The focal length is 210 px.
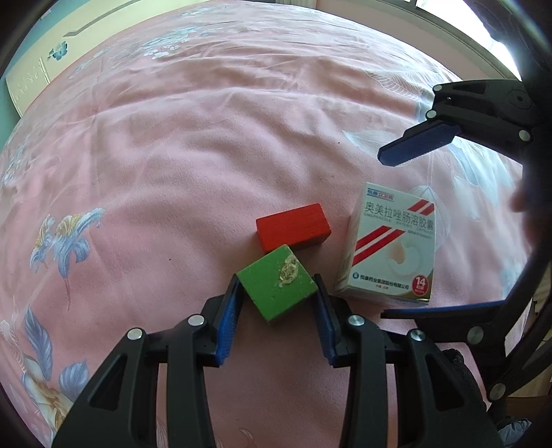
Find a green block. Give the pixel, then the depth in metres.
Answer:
(278,288), 0.096 metres

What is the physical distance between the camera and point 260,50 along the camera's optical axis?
0.755ft

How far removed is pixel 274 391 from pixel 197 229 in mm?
107

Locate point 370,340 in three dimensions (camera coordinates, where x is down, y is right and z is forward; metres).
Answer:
(0.040, 0.033, 0.064)

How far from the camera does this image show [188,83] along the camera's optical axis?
0.199 metres

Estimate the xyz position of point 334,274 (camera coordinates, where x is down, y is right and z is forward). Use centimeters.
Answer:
(2.7, 3.4, 12.3)

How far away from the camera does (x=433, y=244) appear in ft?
0.278

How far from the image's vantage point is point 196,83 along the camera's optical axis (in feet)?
0.650

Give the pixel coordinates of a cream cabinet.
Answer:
(52, 59)

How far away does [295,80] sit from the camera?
19.9 centimetres

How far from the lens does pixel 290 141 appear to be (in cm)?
15.7

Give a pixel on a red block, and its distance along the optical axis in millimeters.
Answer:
(292, 232), 114 millimeters

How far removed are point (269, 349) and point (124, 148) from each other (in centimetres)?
20.5

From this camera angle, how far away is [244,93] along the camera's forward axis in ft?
0.590

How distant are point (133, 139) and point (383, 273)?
0.735 feet

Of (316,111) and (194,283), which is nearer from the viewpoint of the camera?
(194,283)

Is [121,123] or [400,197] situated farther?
[121,123]

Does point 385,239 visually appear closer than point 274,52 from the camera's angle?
Yes

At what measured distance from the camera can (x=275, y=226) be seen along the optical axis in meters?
0.115

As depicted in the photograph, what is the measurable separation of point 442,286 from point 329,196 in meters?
0.108

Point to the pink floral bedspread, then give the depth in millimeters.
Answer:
[193,145], 150 millimeters
